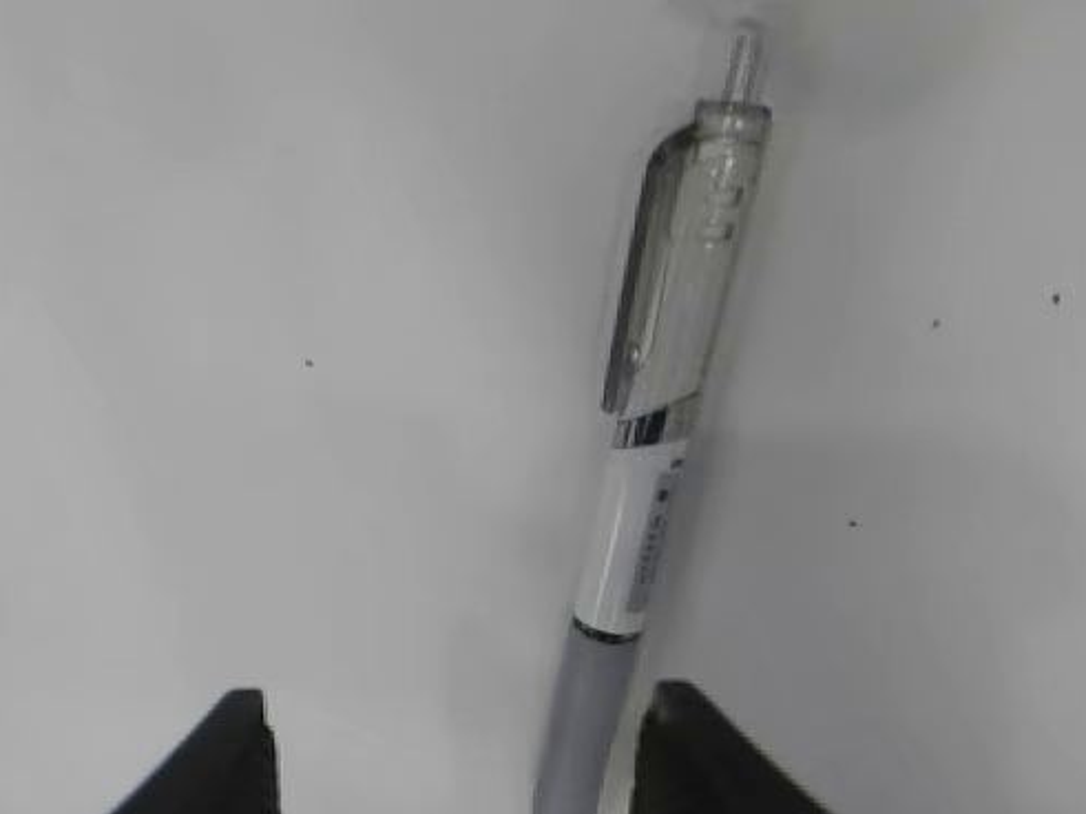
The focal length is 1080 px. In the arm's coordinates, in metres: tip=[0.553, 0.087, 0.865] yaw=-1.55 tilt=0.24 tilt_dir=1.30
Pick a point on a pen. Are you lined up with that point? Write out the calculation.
Pen: at (644, 509)
Where the gripper would land: (534, 497)
Error right in the picture: about 0.019 m
Error up in the picture: about 0.004 m
Picture right, in the arm's axes = (cos(yaw), sin(yaw)) = (cos(-1.55), sin(-1.55)) = (0.021, -1.000)
Picture up, in the arm's axes = (-sin(yaw), cos(yaw)) = (1.000, 0.021)
Move = error right * picture right + error up * picture up = 0.019 * (0.021, -1.000) + 0.004 * (1.000, 0.021) = (0.004, -0.019) m
Goal = tip + move = (0.553, 0.087) + (0.004, -0.019) = (0.557, 0.068) m
Distance to move = sqrt(0.004^2 + (-0.019)^2) = 0.019 m
Lined up (within 0.02 m)? 0.019 < 0.02, so yes
